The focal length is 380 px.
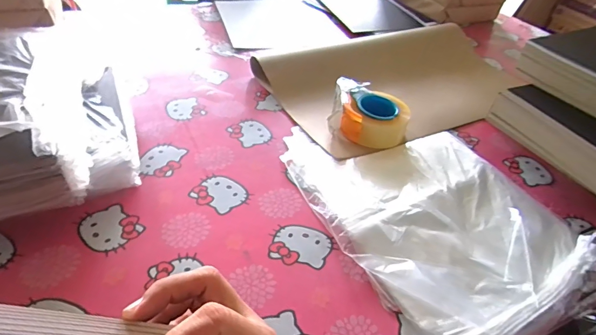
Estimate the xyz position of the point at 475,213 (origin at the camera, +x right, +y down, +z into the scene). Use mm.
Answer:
(280, 72, 604)

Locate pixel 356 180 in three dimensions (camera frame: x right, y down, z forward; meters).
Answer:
(0.096, 0.022, 0.629)

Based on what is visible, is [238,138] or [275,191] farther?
[238,138]

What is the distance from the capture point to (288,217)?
1.898ft

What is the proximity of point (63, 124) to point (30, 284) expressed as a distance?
21.2 cm

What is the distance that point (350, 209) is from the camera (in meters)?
0.582

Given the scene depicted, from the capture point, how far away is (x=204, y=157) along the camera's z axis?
0.666 metres

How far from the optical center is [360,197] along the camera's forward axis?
602mm

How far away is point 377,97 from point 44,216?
0.586m

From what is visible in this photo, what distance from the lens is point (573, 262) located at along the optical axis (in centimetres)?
53.4

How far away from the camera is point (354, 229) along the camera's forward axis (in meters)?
0.553

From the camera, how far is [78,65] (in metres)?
0.697

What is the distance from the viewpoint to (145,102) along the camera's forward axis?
0.761 m

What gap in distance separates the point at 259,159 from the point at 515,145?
50.9 cm

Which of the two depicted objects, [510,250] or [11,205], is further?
[510,250]

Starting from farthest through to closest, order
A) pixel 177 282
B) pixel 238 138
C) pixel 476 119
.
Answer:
pixel 476 119 → pixel 238 138 → pixel 177 282

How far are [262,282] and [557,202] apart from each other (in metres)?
0.518

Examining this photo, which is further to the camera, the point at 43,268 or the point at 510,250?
the point at 510,250

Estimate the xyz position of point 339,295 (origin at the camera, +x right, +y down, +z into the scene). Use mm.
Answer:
(54, 164, 492)

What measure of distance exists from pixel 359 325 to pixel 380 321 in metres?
0.028

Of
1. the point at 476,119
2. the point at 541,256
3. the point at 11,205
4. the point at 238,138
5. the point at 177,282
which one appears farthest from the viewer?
the point at 476,119

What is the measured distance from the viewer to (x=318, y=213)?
22.95 inches

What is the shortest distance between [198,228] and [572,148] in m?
0.635
